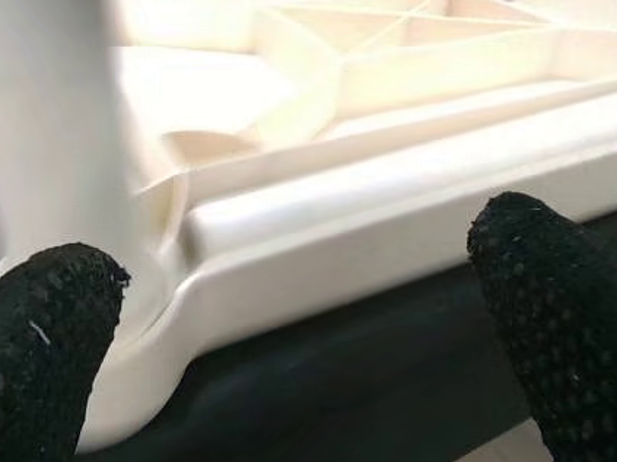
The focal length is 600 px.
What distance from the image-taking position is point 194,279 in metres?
0.180

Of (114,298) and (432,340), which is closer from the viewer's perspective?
(114,298)

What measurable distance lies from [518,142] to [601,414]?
0.180m

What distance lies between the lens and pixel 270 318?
20.7cm

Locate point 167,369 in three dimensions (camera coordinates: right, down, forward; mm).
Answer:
(-43, 42, 182)

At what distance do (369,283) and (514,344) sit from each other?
0.132 metres

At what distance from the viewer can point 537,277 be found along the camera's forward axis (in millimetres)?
85

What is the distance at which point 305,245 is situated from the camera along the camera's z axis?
0.642ft

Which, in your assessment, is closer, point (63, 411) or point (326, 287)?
point (63, 411)

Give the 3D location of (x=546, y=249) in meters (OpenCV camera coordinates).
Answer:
(0.032, 0.003, 0.086)

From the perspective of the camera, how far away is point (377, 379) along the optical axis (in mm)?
221

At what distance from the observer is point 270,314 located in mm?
206

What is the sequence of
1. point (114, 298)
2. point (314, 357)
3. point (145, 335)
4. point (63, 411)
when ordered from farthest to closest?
point (314, 357) → point (145, 335) → point (114, 298) → point (63, 411)

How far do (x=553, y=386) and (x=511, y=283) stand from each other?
0.017 metres

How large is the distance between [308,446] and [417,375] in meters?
0.048

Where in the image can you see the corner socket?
(139,314)

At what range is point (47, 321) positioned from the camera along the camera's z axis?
74 mm

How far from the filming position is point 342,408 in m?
0.218
